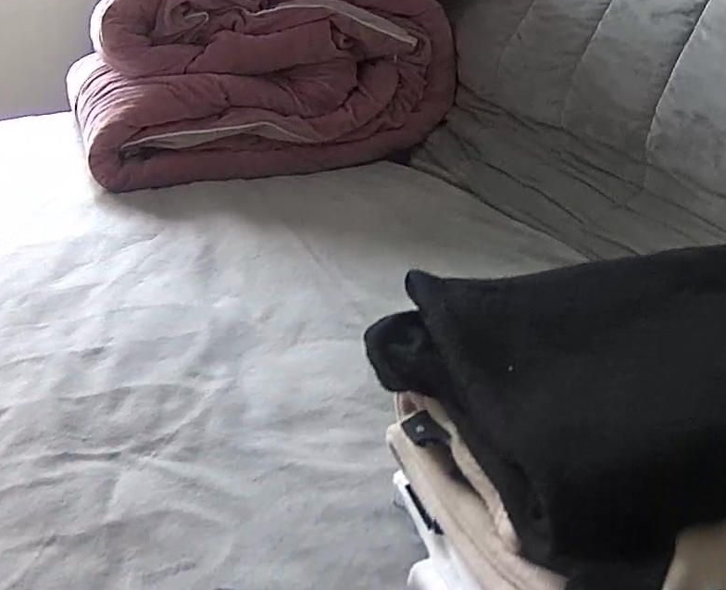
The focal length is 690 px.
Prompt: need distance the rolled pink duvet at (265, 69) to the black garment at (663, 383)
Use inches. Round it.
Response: 31 inches

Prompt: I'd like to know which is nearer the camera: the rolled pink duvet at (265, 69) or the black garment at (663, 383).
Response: the black garment

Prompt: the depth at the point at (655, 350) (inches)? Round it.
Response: 9 inches

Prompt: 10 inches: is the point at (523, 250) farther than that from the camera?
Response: yes

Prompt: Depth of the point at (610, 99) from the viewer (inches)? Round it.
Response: 28 inches

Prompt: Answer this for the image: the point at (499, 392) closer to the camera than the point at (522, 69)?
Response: yes

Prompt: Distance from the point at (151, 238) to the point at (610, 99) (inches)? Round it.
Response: 20 inches

